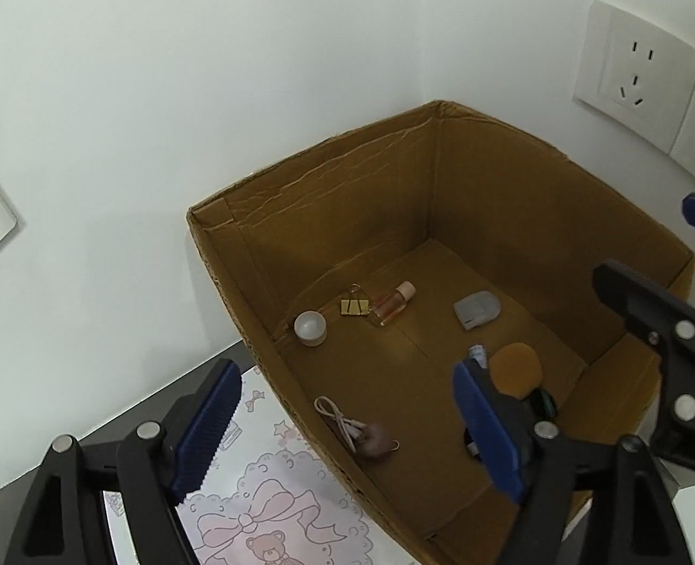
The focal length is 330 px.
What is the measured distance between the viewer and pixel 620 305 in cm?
8.9

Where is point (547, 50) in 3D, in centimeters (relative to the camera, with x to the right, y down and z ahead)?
(15.6, -17.9, 17.4)

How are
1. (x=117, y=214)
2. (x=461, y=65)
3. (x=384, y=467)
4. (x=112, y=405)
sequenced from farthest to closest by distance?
(x=112, y=405)
(x=384, y=467)
(x=461, y=65)
(x=117, y=214)

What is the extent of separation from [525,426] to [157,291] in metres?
0.32

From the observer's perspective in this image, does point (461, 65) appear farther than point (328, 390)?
No

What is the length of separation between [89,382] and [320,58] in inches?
16.46

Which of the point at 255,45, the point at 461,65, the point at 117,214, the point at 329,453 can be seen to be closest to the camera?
the point at 329,453

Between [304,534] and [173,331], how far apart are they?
0.852 feet

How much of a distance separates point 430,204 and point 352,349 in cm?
20.7

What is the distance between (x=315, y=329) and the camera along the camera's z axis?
14.28 inches

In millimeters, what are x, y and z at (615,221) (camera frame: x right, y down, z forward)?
(223, -49, 205)

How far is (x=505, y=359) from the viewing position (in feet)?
1.06

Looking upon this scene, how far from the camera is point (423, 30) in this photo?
0.26 m

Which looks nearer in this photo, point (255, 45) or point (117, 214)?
point (255, 45)

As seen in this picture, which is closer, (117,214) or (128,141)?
(128,141)

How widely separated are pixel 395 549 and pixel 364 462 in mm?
103

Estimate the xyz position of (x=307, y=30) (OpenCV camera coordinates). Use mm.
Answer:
(-32, -198, 205)

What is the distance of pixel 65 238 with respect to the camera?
0.19 m

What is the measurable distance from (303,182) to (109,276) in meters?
0.20

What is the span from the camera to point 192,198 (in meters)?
0.25

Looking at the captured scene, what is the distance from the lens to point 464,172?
13.04 inches

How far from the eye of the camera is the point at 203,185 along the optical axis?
0.25 metres

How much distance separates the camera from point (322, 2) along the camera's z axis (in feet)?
0.63
